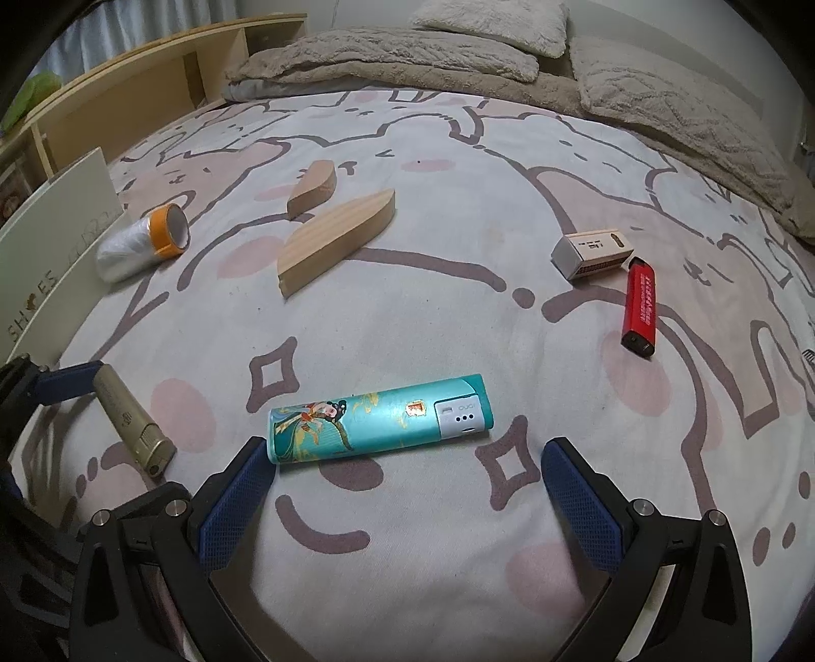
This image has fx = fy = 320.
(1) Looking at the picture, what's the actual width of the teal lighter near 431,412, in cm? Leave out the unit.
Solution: 2.0
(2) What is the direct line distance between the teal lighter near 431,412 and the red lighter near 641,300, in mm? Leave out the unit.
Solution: 131
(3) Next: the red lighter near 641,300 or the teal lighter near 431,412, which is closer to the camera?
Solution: teal lighter
